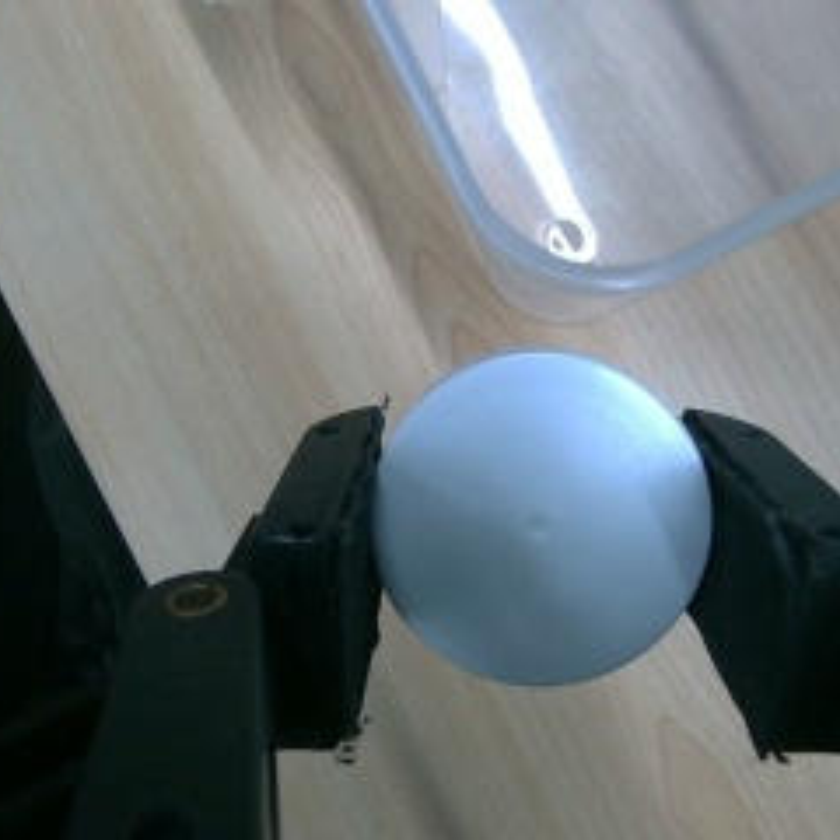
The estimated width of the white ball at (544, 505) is 1.5 in.
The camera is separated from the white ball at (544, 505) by 3.2 in.
